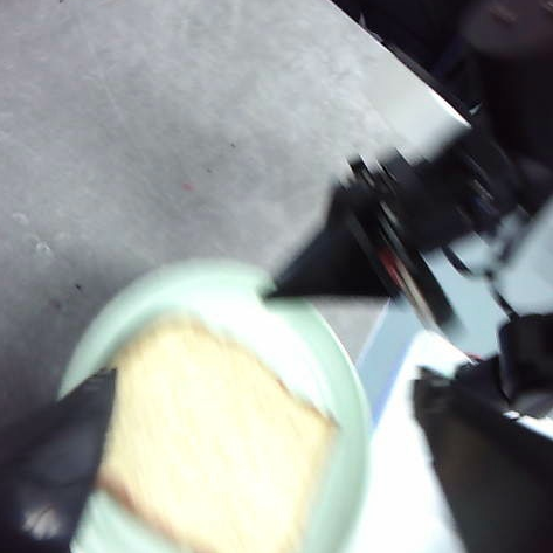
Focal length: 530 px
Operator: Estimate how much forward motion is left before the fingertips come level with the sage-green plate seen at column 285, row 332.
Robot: Approximately 6 inches
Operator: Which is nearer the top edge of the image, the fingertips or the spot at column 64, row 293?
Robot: The spot at column 64, row 293
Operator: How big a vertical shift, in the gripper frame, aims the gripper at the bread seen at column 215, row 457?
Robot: Down: 3 inches
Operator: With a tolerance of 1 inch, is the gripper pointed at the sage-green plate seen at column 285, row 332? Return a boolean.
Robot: False
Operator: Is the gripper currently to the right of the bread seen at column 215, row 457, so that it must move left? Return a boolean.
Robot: True
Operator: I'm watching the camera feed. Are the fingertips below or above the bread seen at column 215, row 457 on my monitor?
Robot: Above
